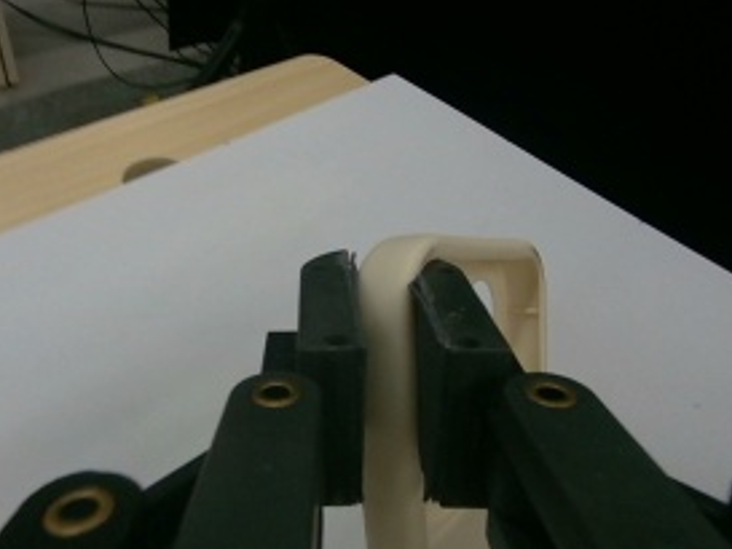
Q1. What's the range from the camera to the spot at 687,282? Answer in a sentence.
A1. It's 40.6 cm away.

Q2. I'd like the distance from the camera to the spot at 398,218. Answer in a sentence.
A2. That's 39.3 cm.

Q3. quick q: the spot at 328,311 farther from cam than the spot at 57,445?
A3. nope

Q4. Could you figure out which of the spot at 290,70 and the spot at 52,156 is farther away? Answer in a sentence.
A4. That's the spot at 290,70.

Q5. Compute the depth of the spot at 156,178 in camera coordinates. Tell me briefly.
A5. Roughly 37.4 cm from the viewpoint.

